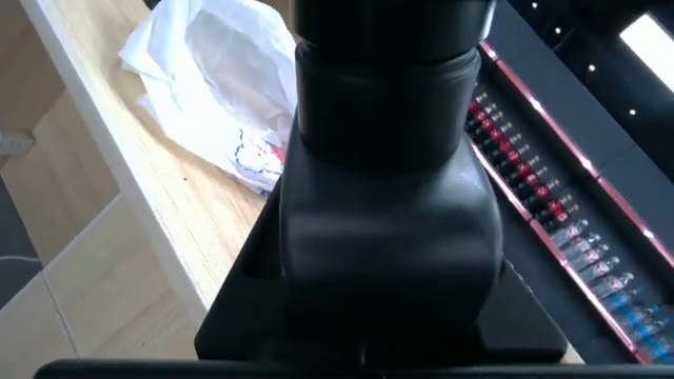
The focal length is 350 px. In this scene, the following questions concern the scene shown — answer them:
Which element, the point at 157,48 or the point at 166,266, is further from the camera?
the point at 157,48

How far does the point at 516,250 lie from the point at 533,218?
210 millimetres

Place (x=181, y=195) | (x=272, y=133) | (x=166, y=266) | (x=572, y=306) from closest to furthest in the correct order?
(x=166, y=266)
(x=181, y=195)
(x=272, y=133)
(x=572, y=306)

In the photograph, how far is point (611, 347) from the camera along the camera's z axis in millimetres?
1814

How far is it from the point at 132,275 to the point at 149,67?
202 mm

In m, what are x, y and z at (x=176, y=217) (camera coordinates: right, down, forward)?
(-0.133, 0.022, 0.289)

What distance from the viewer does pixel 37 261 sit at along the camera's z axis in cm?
101.6

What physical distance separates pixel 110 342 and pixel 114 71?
256 mm

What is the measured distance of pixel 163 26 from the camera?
0.364 metres

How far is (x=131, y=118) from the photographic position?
1.047ft

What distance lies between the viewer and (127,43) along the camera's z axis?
345mm

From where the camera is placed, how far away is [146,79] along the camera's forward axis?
333 millimetres

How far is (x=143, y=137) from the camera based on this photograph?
1.038ft

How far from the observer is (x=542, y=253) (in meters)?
1.929

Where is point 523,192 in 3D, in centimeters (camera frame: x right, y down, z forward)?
(112.6, 1.0, 207.2)

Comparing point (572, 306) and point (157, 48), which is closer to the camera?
point (157, 48)

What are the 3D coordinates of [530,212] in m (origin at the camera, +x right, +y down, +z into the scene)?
(1.144, 0.127, 2.036)

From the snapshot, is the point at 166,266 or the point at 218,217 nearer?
the point at 166,266

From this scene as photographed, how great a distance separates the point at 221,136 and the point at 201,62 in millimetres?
175

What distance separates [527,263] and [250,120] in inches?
76.07

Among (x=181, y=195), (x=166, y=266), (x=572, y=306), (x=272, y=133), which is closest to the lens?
(x=166, y=266)

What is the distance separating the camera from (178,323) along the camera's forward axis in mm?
269

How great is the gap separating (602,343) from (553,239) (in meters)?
0.573
